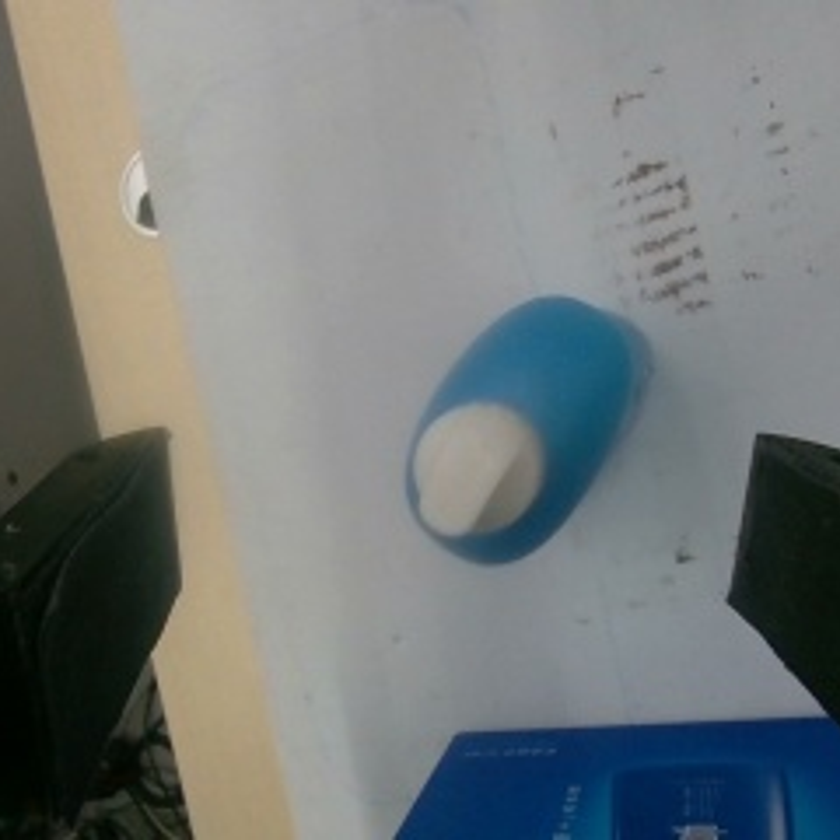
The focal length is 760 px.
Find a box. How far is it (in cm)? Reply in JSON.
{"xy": [617, 789], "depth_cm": 31.9}
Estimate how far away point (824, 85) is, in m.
0.32
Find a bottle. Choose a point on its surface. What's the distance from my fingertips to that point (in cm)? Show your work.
Where the fingertips would meet: pixel (443, 471), depth ≈ 11.4 cm
Bottle: pixel (530, 428), depth ≈ 20.1 cm
Forward = object depth - fingertip depth = 20.1 - 11.4 = 8.7 cm
Right of the fingertips ≈ 3.0 cm
Down from the fingertips ≈ -0.5 cm
Total distance = sqrt(forward^2 + right^2 + down^2) = sqrt(8.7^2 + 3.0^2 + (-0.5)^2) = 9.2 cm
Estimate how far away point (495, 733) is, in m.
0.40
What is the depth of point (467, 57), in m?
0.37
